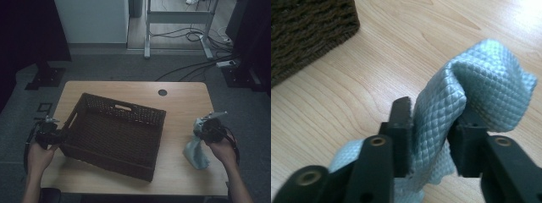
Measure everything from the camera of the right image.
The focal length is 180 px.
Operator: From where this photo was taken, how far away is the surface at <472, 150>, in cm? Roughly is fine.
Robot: 7 cm.
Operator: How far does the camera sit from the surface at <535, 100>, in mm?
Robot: Depth: 199 mm.
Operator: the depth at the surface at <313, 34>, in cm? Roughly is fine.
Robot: Estimated at 19 cm.
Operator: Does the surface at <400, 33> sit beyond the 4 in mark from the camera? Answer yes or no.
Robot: Yes.
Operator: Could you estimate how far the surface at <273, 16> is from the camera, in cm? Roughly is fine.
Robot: 15 cm or so.
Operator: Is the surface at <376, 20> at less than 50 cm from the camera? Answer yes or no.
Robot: Yes.
